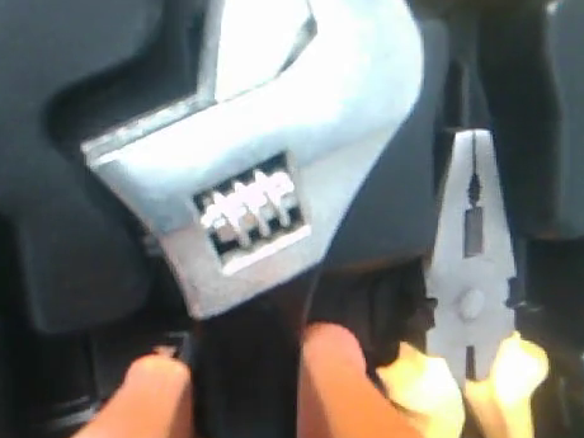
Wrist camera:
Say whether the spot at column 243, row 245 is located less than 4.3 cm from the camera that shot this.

Nope

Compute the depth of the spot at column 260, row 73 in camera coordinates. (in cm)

9.4

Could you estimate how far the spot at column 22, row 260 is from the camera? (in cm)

10.5

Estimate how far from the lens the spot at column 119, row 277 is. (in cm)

11.0

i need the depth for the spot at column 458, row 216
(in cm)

14.5

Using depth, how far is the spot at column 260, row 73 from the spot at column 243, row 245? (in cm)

2.8

